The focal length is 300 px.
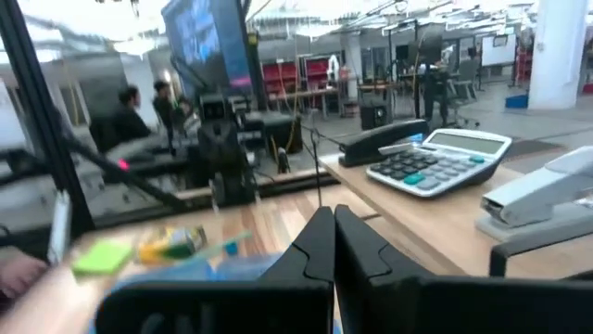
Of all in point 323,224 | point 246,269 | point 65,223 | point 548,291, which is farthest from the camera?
point 65,223

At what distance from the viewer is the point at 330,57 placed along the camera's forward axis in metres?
4.271

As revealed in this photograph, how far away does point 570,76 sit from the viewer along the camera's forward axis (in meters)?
4.004

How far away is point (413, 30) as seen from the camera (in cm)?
419.1

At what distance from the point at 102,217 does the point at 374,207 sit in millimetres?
704

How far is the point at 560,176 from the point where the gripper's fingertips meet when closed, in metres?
0.238

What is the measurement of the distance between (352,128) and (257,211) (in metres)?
3.975

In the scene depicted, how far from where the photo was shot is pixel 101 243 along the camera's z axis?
59.8 cm

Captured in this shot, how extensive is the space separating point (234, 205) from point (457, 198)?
0.561 m

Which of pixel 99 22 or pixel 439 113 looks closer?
pixel 99 22

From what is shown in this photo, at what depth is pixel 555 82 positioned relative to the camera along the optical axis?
13.505 feet

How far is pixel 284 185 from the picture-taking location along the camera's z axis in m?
0.826

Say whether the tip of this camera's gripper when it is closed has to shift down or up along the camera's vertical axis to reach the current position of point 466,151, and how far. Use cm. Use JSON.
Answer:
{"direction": "up", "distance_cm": 4.0}

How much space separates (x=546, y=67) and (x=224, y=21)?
4938mm

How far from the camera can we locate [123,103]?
278.6 cm

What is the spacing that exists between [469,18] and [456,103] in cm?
117.9

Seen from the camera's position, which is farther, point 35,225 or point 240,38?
point 240,38

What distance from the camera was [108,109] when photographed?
266.9cm

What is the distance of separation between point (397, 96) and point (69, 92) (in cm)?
403.3

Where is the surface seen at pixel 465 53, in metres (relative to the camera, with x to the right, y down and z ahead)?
(2.395, -1.665, 4.302)

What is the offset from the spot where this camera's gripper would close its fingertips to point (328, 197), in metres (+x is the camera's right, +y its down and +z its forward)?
(0.061, 0.053, 0.646)

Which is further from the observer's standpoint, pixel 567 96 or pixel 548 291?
pixel 567 96

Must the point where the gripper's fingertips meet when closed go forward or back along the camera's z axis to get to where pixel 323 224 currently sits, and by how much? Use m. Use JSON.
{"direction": "back", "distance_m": 0.023}

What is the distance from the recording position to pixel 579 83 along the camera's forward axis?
430.9 centimetres

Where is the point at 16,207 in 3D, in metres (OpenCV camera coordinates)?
(-2.854, 0.388, 2.990)

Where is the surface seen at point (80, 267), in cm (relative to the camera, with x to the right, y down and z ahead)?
(-39.1, 17.6, 52.8)

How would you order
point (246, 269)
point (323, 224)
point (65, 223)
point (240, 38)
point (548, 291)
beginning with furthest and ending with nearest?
point (240, 38)
point (65, 223)
point (246, 269)
point (323, 224)
point (548, 291)
